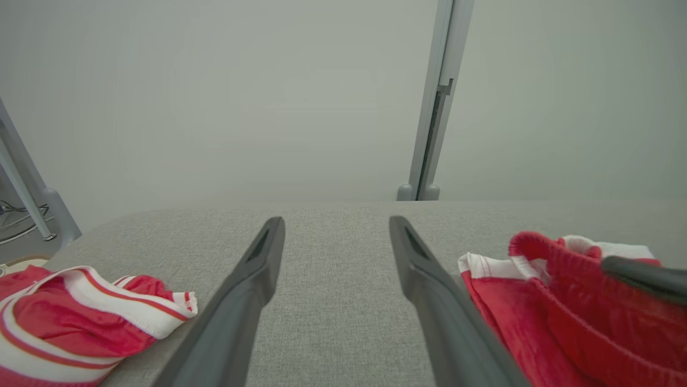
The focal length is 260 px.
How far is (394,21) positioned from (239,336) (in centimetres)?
62.8

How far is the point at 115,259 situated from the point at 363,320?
10.91 inches

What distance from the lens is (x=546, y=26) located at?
0.530m

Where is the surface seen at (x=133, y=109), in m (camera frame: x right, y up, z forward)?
(-0.477, 0.224, 0.587)

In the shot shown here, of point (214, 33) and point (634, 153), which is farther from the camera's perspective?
point (634, 153)

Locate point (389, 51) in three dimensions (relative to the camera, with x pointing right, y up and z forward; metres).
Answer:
(0.101, 0.330, 0.552)

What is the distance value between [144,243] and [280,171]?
410mm

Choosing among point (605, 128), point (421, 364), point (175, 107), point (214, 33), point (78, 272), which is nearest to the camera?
point (421, 364)

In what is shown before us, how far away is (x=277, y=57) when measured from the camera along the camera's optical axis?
549 millimetres

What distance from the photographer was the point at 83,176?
2.180 feet

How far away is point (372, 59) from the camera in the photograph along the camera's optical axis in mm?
559

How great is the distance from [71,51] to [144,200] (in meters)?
0.366

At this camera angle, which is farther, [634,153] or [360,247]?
[634,153]

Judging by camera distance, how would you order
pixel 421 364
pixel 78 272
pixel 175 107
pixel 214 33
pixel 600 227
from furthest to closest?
pixel 175 107 → pixel 214 33 → pixel 600 227 → pixel 78 272 → pixel 421 364

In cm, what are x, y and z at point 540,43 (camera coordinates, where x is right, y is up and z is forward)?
(43.2, 35.5, 54.7)

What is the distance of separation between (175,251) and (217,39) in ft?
1.519

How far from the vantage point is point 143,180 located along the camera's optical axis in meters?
0.682

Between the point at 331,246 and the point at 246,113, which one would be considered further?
the point at 246,113

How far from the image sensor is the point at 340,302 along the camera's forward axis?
0.734 ft

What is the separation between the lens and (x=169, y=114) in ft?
1.963

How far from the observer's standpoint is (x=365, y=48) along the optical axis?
0.547m

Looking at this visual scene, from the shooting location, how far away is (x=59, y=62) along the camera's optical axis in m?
0.523

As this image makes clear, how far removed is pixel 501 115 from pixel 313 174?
1.593 feet
